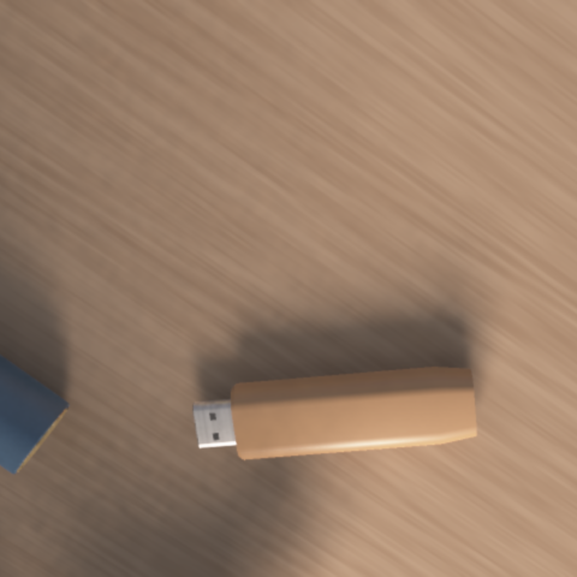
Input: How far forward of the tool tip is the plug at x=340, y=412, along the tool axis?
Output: 0.05 meters
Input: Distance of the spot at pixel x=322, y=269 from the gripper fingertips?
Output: 0.06 meters
